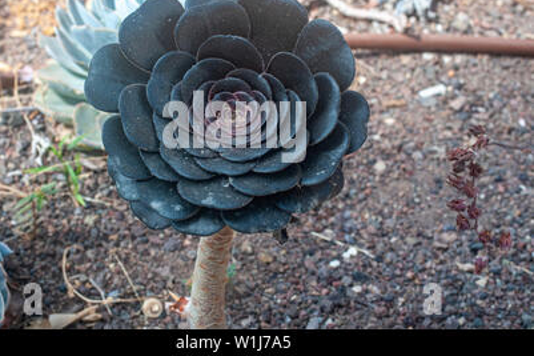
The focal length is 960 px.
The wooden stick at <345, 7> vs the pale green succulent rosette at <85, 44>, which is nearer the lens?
The pale green succulent rosette.
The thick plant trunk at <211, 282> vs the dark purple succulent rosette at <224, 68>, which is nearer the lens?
The dark purple succulent rosette.
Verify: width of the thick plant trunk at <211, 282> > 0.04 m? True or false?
False.
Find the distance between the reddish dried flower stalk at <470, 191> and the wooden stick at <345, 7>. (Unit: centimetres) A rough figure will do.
About 48 cm.
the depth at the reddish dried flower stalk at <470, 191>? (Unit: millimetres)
About 676 mm.
